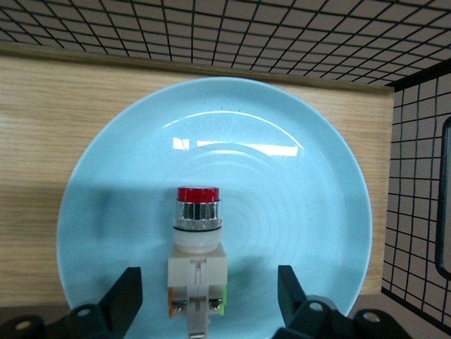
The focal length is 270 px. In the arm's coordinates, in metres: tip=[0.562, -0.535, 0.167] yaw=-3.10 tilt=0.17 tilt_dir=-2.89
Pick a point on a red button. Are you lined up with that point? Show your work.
Red button: pixel (198, 247)
Spot straight below the gripper: (210, 276)
Error right in the image ≈ -0.007 m
Error up in the image ≈ 0.022 m
Image right, in the arm's axes = (cos(yaw), sin(yaw)) = (cos(-3.10), sin(-3.10)) = (-0.999, -0.042)
Image up, in the arm's axes = (-sin(yaw), cos(yaw)) = (0.042, -0.999)
Move = error right * image right + error up * image up = -0.007 * (-0.999, -0.042) + 0.022 * (0.042, -0.999) = (0.008, -0.022) m
Goal = tip + move = (0.562, -0.535) + (0.008, -0.022) = (0.570, -0.557) m
Distance to move = sqrt(0.008^2 + (-0.022)^2) = 0.023 m
Lined up (within 0.02 m)? 0.023 >= 0.02, so no
